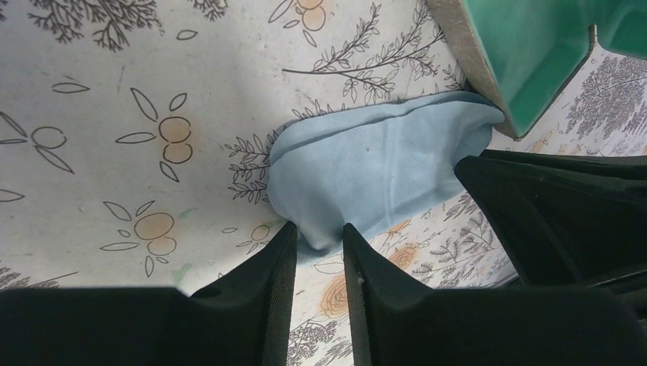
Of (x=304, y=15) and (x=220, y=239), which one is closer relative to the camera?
(x=304, y=15)

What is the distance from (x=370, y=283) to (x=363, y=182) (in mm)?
82

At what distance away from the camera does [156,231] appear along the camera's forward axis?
117 millimetres

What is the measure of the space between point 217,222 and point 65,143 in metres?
0.06

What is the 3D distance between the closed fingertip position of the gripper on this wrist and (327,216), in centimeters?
0.7

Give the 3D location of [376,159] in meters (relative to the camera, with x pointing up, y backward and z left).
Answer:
(0.013, -0.155, -0.024)

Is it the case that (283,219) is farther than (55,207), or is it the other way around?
(283,219)

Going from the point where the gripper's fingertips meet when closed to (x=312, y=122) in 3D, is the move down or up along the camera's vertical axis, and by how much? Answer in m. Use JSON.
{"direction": "up", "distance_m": 0.044}

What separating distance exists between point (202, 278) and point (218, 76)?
8.5 centimetres

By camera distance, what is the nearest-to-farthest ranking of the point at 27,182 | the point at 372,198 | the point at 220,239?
the point at 27,182 < the point at 220,239 < the point at 372,198

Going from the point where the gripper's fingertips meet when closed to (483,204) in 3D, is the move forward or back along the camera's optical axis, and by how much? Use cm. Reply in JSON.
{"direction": "forward", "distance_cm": 2.9}

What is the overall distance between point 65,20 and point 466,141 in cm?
17.6

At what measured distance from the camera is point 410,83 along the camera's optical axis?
0.15 m

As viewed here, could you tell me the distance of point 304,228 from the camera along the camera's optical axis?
14.8 cm

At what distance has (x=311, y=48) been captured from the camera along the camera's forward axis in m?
0.11

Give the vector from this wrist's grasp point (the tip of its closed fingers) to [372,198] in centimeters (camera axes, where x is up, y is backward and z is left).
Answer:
(1.3, -1.7, -2.6)

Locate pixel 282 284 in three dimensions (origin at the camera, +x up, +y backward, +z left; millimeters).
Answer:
(-29, -96, 12)

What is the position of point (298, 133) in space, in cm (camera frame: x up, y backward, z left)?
(2.0, -12.7, 1.0)

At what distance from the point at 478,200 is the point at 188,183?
148mm

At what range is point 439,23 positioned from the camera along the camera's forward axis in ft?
0.45

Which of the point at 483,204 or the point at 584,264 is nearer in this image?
the point at 584,264

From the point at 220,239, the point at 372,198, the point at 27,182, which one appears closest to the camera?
the point at 27,182

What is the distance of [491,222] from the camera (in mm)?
177

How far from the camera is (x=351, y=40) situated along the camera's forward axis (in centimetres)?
12.0

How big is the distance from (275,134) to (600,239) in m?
0.15

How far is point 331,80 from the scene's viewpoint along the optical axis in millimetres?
124

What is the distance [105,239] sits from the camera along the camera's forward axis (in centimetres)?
10.9
